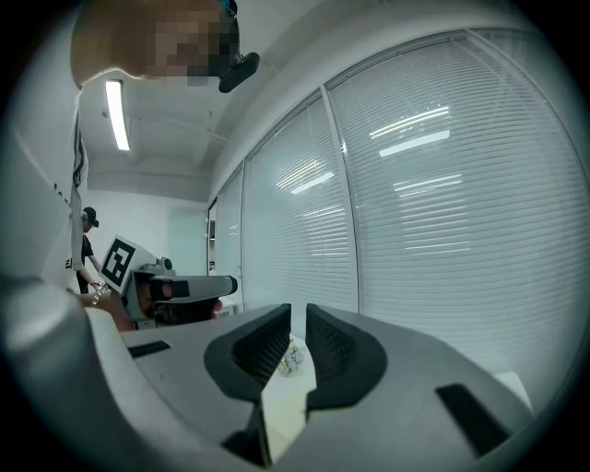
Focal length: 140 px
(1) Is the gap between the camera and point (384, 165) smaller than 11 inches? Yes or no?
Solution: No.
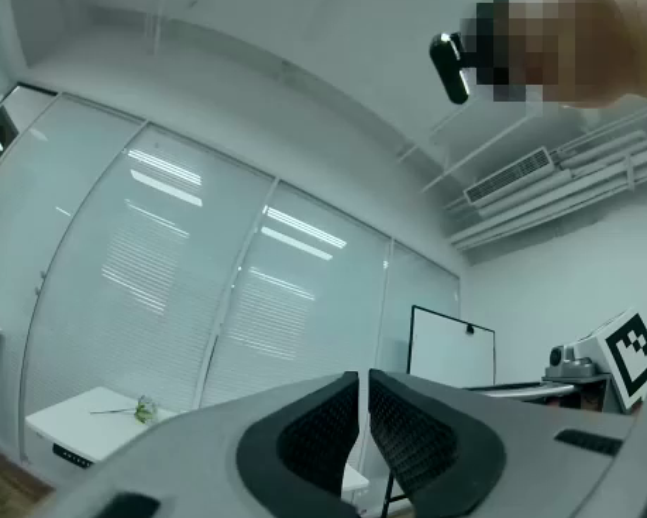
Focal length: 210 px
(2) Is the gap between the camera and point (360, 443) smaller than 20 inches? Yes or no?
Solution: No.
